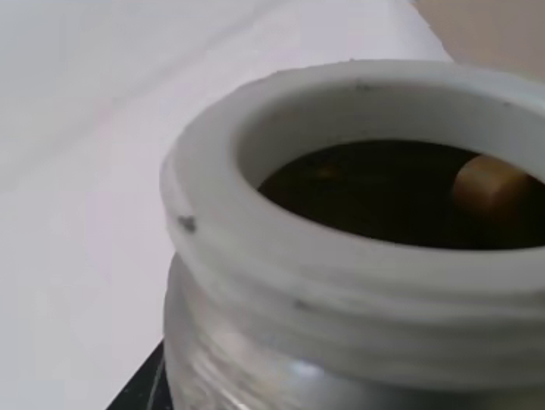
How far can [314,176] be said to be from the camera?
0.067m

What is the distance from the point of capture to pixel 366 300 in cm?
5.4

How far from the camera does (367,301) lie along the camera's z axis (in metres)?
0.054

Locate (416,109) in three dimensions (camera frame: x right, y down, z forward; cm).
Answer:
(1.6, -1.0, 6.4)

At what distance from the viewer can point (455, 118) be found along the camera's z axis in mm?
63

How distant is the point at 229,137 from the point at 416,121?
0.021 meters

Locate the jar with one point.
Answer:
(419,395)

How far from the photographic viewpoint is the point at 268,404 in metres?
0.053

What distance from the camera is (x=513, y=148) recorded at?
0.062 metres

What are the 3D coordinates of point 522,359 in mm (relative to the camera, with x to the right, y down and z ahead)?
(25, 15, 55)

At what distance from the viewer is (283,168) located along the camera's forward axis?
0.065m

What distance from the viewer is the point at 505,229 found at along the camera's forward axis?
0.065 metres
